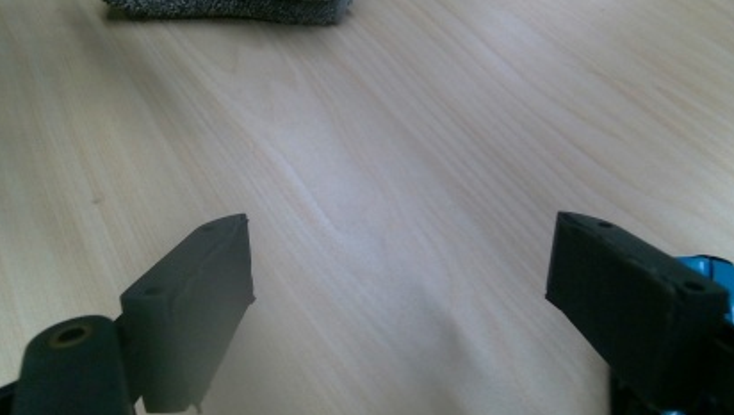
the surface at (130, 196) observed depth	0.177 m
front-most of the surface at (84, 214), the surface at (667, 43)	the surface at (84, 214)
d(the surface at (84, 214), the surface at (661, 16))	0.340 m
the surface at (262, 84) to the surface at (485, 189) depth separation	0.028 m
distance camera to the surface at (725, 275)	0.145 m
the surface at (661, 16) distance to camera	0.240 m
